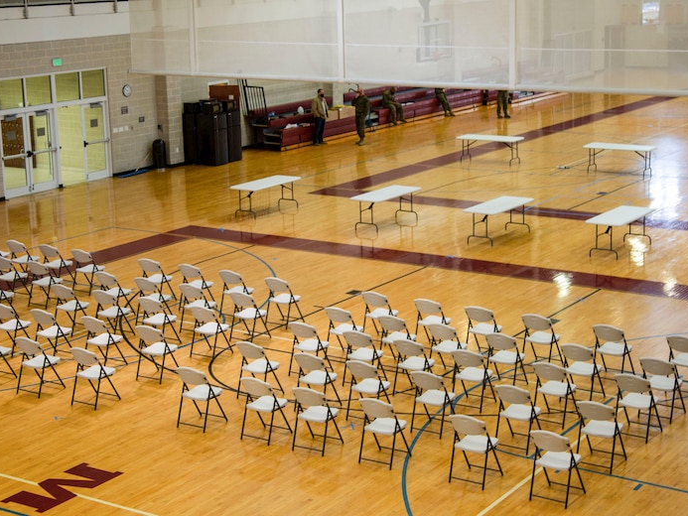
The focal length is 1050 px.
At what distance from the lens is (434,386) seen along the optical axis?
450 inches

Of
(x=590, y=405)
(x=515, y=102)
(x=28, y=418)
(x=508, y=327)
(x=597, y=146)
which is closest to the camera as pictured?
(x=590, y=405)

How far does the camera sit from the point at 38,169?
999 inches

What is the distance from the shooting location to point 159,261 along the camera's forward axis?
1889 cm

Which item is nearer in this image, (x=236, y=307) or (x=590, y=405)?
(x=590, y=405)

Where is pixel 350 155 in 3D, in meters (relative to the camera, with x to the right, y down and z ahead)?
(0.19, -2.83, 28.94)

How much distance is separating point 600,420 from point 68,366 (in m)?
7.26

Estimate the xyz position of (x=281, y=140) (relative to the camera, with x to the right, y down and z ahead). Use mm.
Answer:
(-1793, -3373, 30093)

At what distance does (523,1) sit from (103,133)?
49.5 feet

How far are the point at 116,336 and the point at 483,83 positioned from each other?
612 centimetres

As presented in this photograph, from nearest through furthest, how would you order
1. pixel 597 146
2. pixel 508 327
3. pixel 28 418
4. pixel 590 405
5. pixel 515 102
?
pixel 590 405 < pixel 28 418 < pixel 508 327 < pixel 597 146 < pixel 515 102

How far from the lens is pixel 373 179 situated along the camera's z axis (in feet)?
82.8

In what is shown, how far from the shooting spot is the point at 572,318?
15.1m

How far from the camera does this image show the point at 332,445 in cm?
1141

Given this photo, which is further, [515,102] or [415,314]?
[515,102]

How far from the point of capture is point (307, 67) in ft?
54.6

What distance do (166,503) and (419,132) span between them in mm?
23544

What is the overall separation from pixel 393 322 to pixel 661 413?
135 inches

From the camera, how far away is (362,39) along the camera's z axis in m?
15.9

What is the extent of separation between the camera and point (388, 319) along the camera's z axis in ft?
43.9

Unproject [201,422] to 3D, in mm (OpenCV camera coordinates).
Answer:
(-1661, 1909, 12187)

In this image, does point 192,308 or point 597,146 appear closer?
point 192,308

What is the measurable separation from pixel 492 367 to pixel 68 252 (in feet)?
31.2
